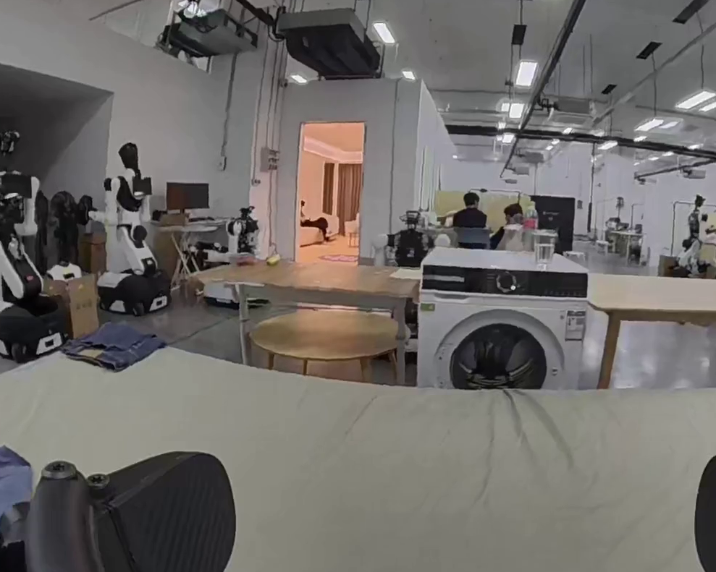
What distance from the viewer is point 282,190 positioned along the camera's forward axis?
264.75 inches

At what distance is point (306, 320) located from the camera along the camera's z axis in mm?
2185

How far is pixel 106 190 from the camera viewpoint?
335.8cm

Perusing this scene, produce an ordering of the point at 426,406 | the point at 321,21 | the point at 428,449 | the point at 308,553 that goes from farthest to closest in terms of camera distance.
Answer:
the point at 321,21 → the point at 426,406 → the point at 428,449 → the point at 308,553

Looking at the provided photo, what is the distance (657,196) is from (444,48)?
17.497ft

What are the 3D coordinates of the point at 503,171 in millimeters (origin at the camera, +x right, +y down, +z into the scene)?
(2779, -2240, 7431)

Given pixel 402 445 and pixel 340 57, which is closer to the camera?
pixel 402 445

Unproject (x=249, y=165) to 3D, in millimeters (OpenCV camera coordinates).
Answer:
(-1701, -1761, 6020)

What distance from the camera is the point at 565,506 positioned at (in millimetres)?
529

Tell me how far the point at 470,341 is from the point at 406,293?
0.951 feet

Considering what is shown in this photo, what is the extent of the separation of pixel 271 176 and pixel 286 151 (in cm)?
48.6

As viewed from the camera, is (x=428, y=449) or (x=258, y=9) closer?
(x=428, y=449)

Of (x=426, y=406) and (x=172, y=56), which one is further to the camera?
(x=172, y=56)

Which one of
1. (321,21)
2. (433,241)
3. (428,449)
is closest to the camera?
(428,449)

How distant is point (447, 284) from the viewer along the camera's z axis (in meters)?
1.36

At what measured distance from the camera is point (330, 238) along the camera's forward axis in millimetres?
7010

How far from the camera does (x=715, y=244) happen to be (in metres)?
4.58

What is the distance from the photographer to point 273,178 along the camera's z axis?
21.579 feet

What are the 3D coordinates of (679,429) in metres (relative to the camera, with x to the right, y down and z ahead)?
(0.671, 0.335, 0.668)

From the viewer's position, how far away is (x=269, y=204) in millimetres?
6636

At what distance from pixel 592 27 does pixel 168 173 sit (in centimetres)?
827.7

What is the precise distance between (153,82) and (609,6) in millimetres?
7690

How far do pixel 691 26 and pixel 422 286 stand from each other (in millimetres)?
8617
